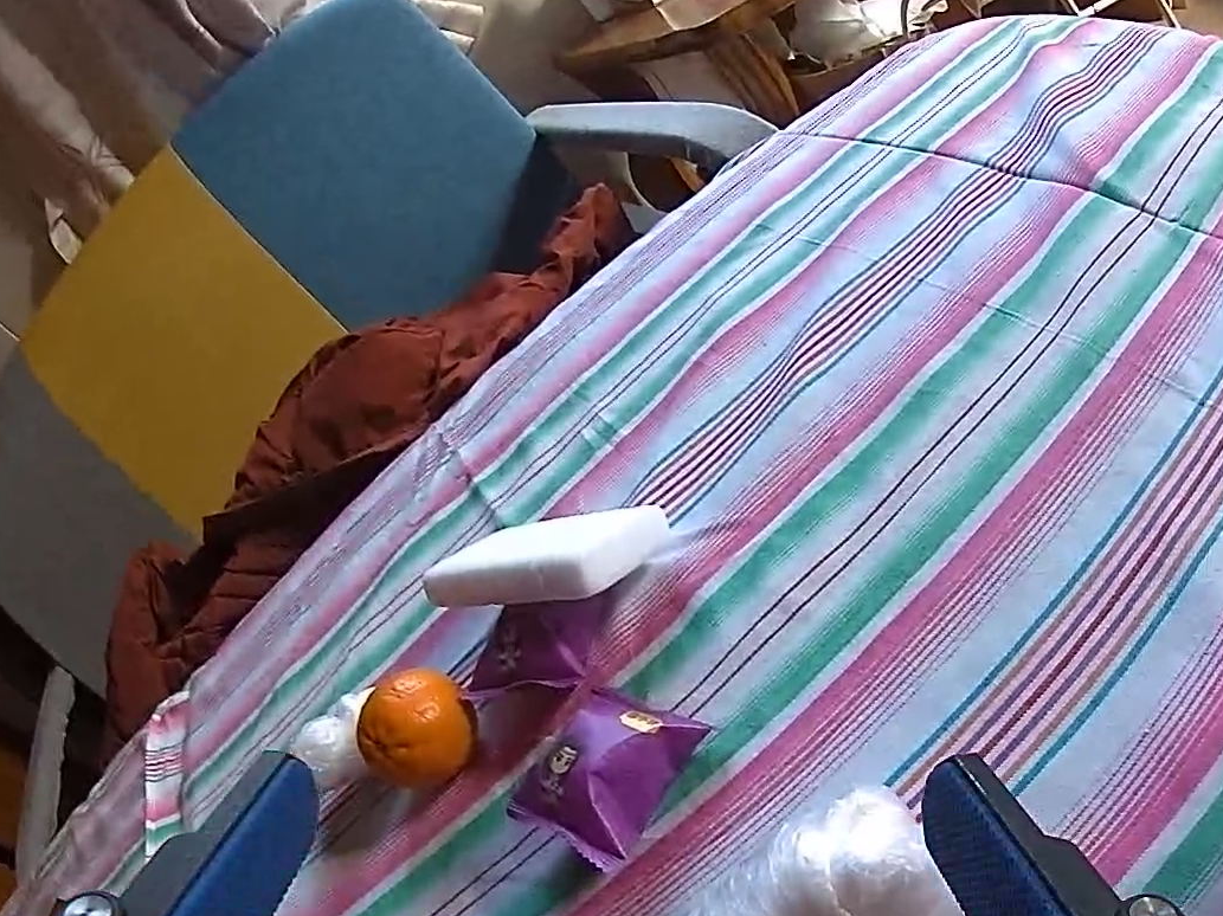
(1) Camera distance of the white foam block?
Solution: approximately 25.8 centimeters
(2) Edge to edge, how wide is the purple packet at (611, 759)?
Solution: approximately 4.1 centimeters
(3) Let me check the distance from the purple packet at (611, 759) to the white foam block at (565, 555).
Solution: approximately 7.5 centimeters
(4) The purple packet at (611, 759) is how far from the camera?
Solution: approximately 22.1 centimeters
